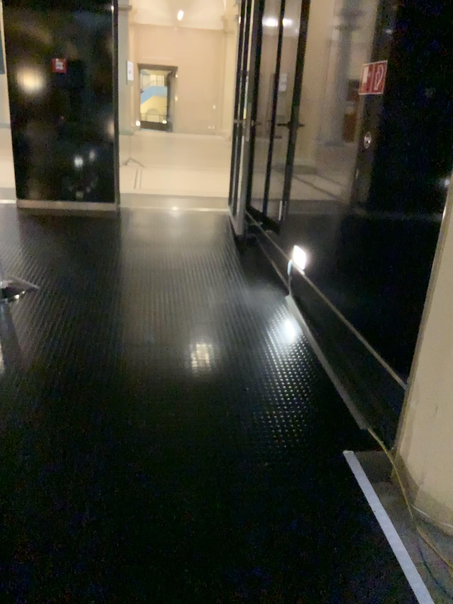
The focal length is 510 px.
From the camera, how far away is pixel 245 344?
3.11 meters

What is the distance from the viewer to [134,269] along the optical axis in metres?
4.12

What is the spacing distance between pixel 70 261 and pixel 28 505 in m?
2.63

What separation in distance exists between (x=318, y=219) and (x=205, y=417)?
1.74 meters

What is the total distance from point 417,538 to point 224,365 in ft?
4.18

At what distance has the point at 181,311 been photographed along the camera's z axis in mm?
3471

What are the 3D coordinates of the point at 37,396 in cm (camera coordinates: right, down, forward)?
(-92, 49, 248)

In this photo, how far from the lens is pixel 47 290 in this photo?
3686 mm

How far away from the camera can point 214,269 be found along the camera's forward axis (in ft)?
14.1

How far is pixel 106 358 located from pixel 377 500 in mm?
1577

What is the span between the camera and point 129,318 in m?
3.31

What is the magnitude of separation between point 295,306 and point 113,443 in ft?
6.01

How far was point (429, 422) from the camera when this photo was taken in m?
2.04

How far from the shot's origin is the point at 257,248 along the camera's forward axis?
4871 mm

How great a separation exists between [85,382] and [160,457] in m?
0.70

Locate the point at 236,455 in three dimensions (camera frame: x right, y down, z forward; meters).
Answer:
(0.04, 0.69, 2.20)

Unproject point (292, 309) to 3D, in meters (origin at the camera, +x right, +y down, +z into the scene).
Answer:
(0.48, 0.10, 3.62)

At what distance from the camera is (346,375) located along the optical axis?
2785 millimetres
